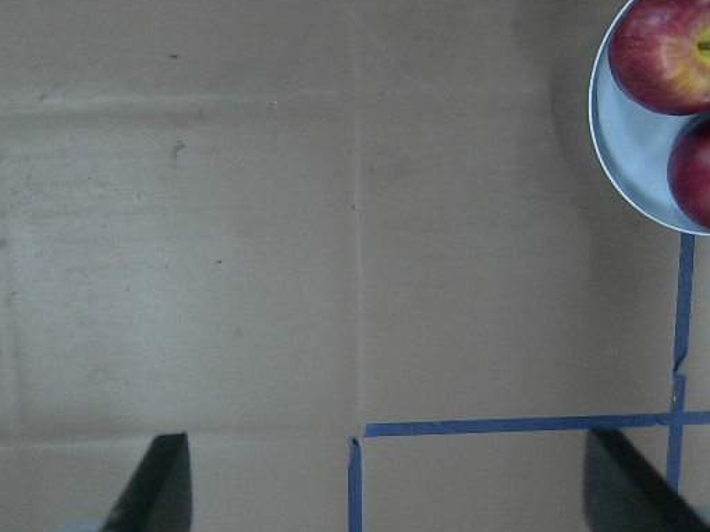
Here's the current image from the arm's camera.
Please report the distance between the lens and the plate at column 634, row 137. Answer in millimetres. 443 millimeters
Work out how much the end effector should move sideways and vertically to point at the plate at column 634, row 137. Answer in millimetres. Right by 190 millimeters; up by 81 millimeters
How far forward, along the gripper's axis, is the apple at column 684, row 42 from the tips of the jaws? Answer in millimetres. 225 millimeters
Which way must you shift to be aligned with the apple at column 684, row 42: left or right? Right
How much up or down, in end-effector terms, separates the jaws' aim from the apple at column 684, row 42? Answer in millimetres. Up by 134 millimeters
